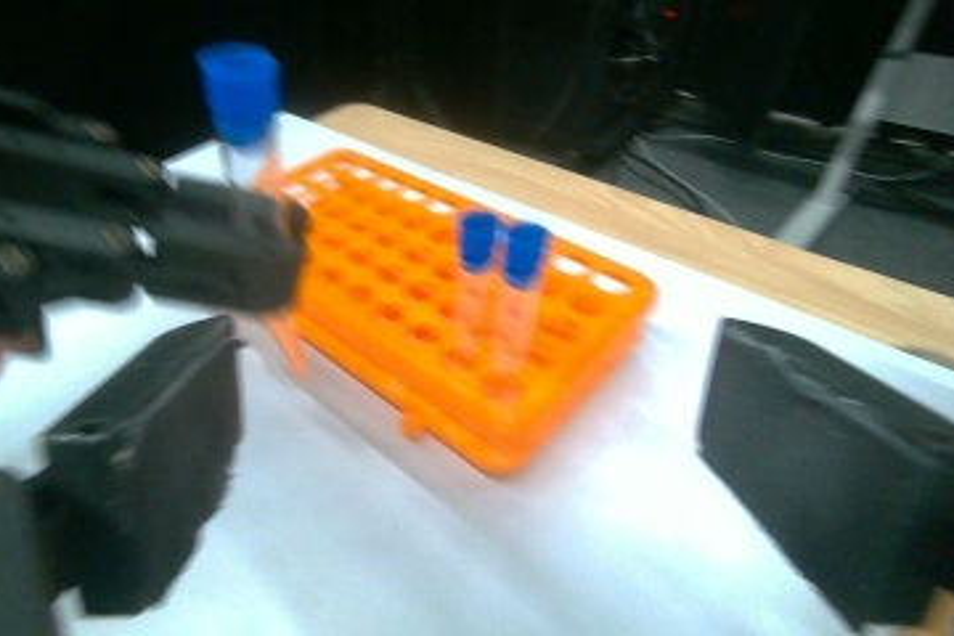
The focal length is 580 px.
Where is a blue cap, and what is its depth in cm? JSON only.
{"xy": [239, 70], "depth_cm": 12.6}
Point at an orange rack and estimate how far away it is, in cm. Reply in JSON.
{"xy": [377, 300], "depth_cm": 28.2}
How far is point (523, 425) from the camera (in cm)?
22.7
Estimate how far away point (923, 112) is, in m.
1.27
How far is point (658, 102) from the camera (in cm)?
186.1
